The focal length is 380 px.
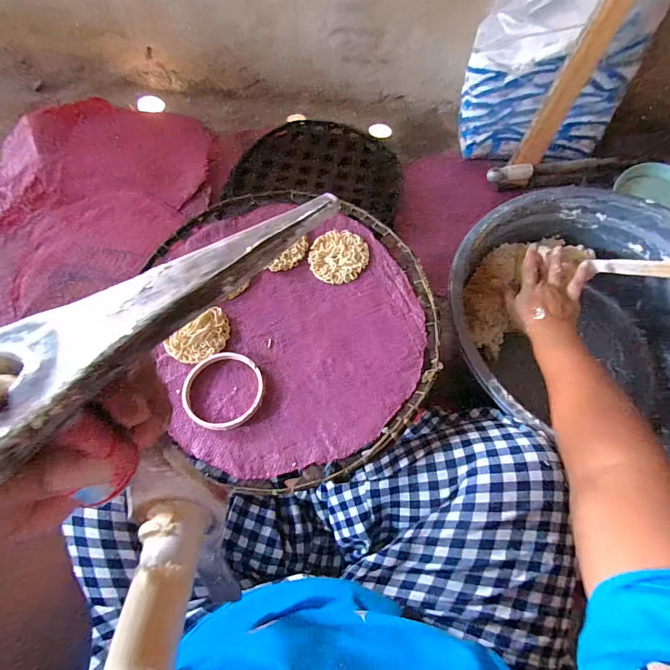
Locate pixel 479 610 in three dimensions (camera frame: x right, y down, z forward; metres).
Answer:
(0.137, 0.264, 0.367)

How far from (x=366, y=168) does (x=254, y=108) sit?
0.38 m

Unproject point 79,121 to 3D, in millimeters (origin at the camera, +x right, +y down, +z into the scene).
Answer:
(-556, -462, 805)

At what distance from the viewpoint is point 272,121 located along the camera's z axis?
0.94 meters

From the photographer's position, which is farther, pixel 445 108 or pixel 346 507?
pixel 445 108

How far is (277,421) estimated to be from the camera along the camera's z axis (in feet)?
1.36

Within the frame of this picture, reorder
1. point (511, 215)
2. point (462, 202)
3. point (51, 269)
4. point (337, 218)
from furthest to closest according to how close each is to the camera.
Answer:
point (462, 202) > point (51, 269) > point (511, 215) > point (337, 218)

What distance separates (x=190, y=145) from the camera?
0.81 m

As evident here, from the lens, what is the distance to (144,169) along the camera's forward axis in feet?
2.61

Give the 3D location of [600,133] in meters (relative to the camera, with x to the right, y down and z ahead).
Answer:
(0.525, -0.399, 0.766)

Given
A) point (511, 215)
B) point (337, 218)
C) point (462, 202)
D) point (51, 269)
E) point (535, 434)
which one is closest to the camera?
point (535, 434)

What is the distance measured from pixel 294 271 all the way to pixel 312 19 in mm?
587

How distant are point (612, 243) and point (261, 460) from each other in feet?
2.12

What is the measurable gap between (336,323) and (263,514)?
0.25m

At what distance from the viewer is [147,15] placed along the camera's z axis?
80.5 centimetres

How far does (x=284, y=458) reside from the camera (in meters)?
0.40

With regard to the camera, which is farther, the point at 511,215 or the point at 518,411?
the point at 511,215

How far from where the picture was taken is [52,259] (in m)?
0.73

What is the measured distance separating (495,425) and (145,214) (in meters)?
0.76

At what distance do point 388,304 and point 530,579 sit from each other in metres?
0.32

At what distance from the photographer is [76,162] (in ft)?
2.56

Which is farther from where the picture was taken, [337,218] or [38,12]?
[38,12]

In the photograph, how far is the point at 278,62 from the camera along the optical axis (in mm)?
827
